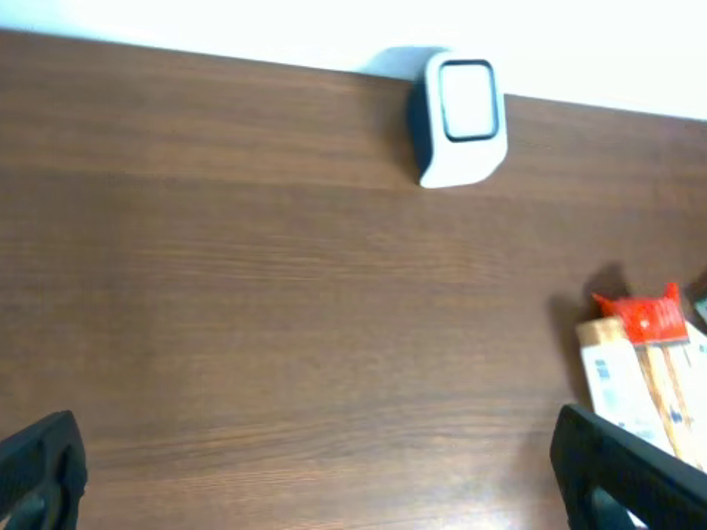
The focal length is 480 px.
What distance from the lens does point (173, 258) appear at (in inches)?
17.58

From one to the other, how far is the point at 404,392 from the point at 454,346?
0.251 feet

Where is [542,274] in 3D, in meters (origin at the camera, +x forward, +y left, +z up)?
(0.580, -0.223, -0.011)

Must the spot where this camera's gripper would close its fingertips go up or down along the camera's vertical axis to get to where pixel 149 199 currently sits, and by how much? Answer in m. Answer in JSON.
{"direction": "up", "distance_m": 0.098}

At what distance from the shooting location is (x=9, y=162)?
42.2 centimetres

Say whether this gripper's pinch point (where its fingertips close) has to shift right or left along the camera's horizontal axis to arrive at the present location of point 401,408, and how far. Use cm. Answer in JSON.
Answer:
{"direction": "right", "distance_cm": 5.4}

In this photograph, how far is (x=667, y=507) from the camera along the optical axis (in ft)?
0.224

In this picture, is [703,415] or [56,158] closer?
[56,158]

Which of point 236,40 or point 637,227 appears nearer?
point 236,40

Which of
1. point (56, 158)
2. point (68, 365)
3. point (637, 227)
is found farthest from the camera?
point (637, 227)

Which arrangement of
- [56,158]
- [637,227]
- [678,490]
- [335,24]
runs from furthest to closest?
[637,227] > [335,24] > [56,158] > [678,490]

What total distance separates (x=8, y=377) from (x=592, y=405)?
58.4 cm

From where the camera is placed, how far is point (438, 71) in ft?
1.643

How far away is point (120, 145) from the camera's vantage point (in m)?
0.460

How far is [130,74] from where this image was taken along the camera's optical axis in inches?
19.02

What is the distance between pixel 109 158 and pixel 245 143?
0.445 feet

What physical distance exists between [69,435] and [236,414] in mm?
359

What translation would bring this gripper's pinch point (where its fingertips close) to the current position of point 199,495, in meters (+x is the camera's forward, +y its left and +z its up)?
(0.305, 0.125, -0.164)

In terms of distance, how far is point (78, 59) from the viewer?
47.0 centimetres

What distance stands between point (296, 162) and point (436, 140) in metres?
0.150

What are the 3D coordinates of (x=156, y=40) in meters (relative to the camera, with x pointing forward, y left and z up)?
(0.495, 0.210, 0.240)

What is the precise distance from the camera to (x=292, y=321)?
467 mm

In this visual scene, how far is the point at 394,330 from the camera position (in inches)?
19.68

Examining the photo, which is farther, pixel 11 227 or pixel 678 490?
pixel 11 227

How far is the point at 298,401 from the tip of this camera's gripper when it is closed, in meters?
0.369

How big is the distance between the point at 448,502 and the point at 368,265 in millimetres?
246

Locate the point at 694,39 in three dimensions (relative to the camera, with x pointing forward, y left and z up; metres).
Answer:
(0.569, -0.388, 0.258)
